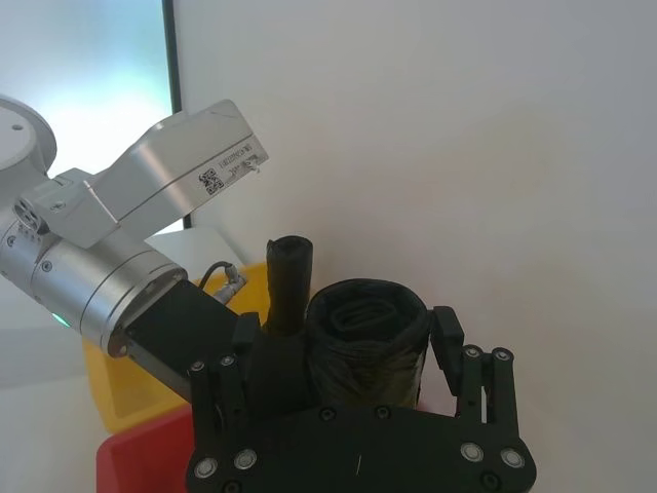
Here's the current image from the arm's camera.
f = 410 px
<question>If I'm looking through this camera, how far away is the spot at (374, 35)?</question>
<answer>about 336 mm</answer>
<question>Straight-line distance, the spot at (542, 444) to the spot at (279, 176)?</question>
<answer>about 405 mm</answer>
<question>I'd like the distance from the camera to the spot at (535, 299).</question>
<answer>about 256 mm</answer>
